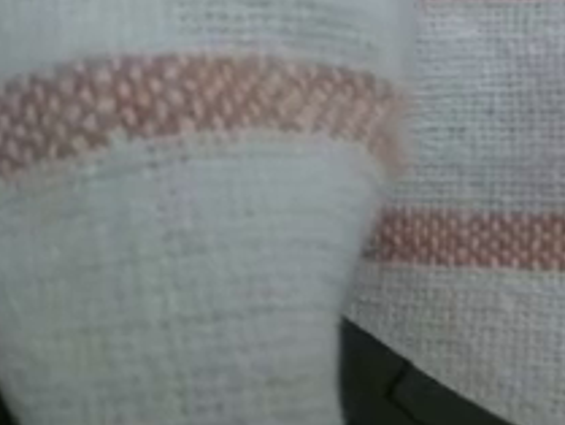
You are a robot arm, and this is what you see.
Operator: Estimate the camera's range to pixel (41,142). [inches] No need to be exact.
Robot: about 3 inches
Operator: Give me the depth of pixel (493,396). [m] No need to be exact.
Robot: about 0.11 metres
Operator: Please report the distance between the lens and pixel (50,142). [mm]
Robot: about 70 millimetres
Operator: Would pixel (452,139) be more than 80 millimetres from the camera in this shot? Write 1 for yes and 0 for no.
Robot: 1
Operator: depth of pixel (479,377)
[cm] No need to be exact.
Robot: about 11 centimetres
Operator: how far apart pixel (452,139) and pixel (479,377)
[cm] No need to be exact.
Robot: about 3 centimetres
